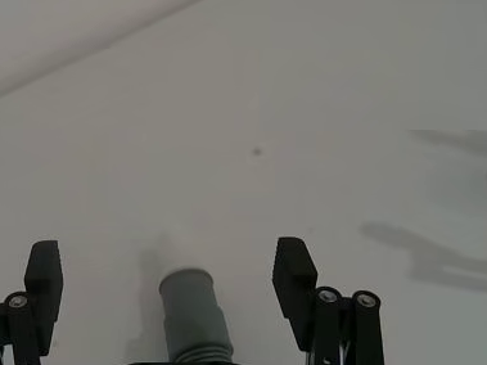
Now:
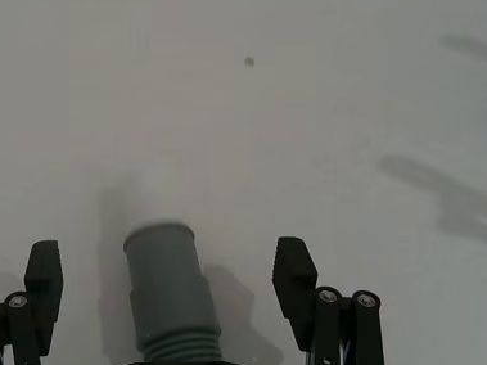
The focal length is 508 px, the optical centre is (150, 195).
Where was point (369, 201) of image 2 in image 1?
[355, 256]
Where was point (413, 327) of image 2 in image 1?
[391, 353]
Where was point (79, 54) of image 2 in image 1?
[125, 149]
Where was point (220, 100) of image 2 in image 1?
[236, 182]
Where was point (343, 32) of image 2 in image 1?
[333, 128]
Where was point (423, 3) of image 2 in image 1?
[397, 104]
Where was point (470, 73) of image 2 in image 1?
[436, 157]
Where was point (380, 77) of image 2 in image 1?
[363, 162]
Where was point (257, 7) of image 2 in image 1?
[264, 111]
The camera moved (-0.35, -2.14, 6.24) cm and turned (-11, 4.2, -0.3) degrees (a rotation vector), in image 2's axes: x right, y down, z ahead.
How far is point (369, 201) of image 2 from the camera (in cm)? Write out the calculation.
Same point in image 1: (355, 256)
Lens distortion: small
With the camera's turn undone = (355, 256) rotated by (11, -4.2, 0.3) degrees = (312, 159)
Shift in x = 312 - 369 = -57 px
Pixels from centre = 312 - 150 = 162 px
Depth = (focal length × move right - pixels from centre × move ahead) / shift = (508 × (-0.35) - 162 × 6.24) / (-57) = (-177.8 - 1010.88) / (-57) = -1188.68 / (-57) = 20.9 cm
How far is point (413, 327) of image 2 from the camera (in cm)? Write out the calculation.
Same point in image 1: (391, 353)
Lens distortion: small
With the camera's turn undone = (391, 353) rotated by (11, -4.2, 0.3) degrees = (338, 249)
Shift in y = 249 - 327 = -78 px
Pixels from centre = 249 - 195 = 54 px
Depth = (focal length × move down - pixels from centre × move ahead) / shift = (508 × (-2.14) - 54 × 6.24) / (-78) = (-1087.12 - 336.96) / (-78) = -1424.08 / (-78) = 18.3 cm
